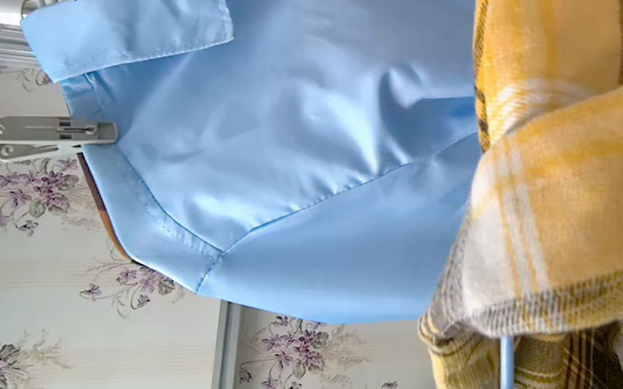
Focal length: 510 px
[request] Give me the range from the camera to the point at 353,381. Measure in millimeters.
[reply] 883 millimeters
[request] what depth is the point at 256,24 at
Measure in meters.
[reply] 0.357 meters
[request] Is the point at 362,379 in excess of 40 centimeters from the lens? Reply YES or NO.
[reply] YES
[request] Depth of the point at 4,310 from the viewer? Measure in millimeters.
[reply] 898 millimeters
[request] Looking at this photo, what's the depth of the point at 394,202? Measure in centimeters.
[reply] 32.7 centimeters
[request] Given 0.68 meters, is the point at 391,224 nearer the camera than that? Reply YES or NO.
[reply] YES
